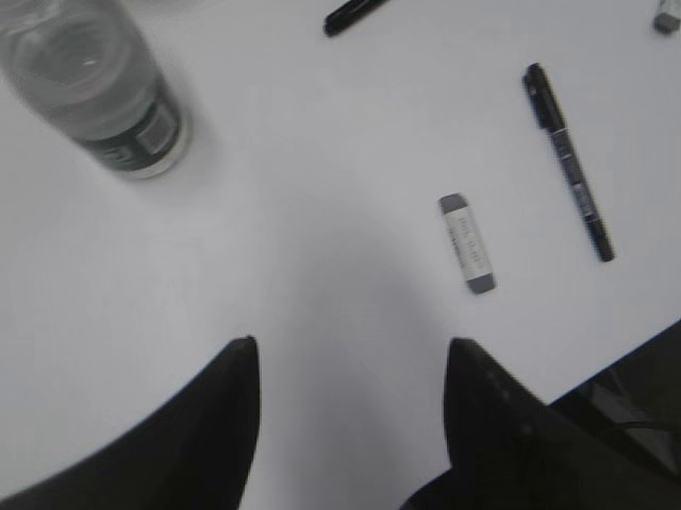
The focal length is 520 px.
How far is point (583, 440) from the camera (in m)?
0.078
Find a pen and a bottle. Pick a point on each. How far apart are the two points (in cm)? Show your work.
Pen: at (547, 111), depth ≈ 34.7 cm
Bottle: at (77, 58), depth ≈ 21.2 cm
Difference across the image ≈ 24.2 cm
Depth difference = 34.7 − 21.2 = 13.5 cm
Total distance = √(difference across the image² + depth difference²) = √(24.2² + 13.5²) = 27.7 cm
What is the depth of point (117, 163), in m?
0.288
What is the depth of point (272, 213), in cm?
32.9
